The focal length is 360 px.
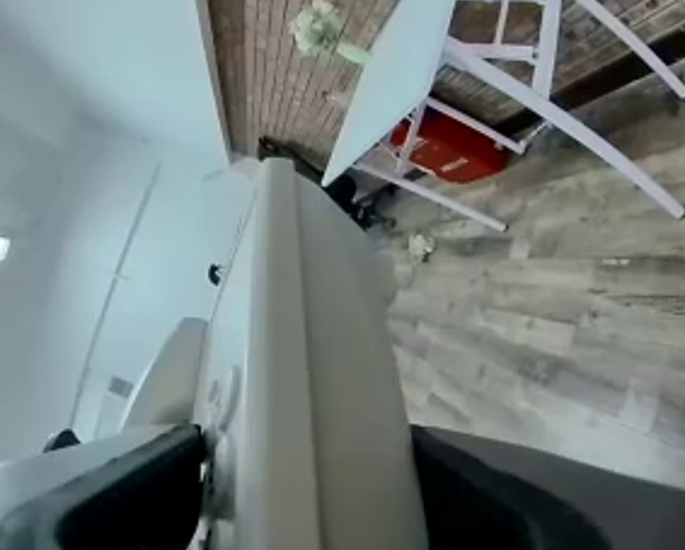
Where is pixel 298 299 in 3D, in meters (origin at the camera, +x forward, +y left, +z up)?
(0.103, 0.012, -0.007)

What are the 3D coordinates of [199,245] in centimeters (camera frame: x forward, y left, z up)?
(342.9, 141.1, 28.0)

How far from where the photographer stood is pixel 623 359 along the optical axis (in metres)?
0.783

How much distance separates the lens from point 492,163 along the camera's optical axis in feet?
4.971

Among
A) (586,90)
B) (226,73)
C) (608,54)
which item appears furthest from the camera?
(226,73)

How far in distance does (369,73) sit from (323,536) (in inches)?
48.68

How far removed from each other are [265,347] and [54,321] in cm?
413.8

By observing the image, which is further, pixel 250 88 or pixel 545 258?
pixel 250 88

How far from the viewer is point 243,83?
6.184ft

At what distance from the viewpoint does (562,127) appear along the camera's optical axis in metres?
0.616

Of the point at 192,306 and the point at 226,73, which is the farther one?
the point at 192,306

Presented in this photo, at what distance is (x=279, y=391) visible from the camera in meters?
0.086

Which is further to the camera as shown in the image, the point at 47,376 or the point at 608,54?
the point at 47,376

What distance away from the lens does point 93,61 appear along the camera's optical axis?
1.727m

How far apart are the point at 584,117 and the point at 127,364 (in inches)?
158.89

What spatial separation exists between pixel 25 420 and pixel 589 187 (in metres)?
4.930

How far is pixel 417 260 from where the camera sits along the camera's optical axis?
2049mm

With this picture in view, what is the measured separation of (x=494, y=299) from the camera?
52.68 inches

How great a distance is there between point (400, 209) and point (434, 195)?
4.088 ft

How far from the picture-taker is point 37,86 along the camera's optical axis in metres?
2.156

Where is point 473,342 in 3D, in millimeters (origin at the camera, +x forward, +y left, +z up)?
(1381, -504, -262)

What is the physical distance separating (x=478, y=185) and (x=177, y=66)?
5.328ft

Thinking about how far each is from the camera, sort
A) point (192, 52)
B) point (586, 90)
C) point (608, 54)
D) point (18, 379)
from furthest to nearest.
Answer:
point (18, 379) → point (192, 52) → point (586, 90) → point (608, 54)
